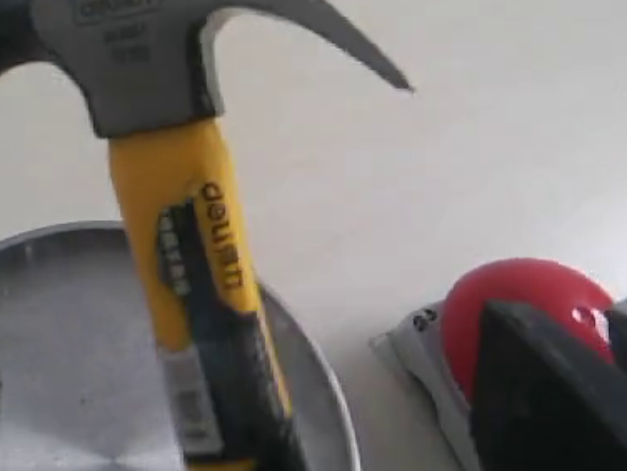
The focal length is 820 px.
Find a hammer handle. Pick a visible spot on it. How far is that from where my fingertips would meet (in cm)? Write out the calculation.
Where the fingertips would meet: at (246, 359), depth ≈ 12.0 cm
Hammer handle: at (174, 176), depth ≈ 15.8 cm
Ahead = object depth - fingertip depth = 15.8 - 12.0 = 3.8 cm
Right of the fingertips ≈ -1.3 cm
Down from the fingertips ≈ -2.5 cm
Distance = √(ahead² + right² + down²) = √(3.8² + (-1.3)² + (-2.5)²) = 4.7 cm
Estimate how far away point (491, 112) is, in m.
0.532
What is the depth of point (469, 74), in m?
0.550
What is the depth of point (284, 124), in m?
0.476
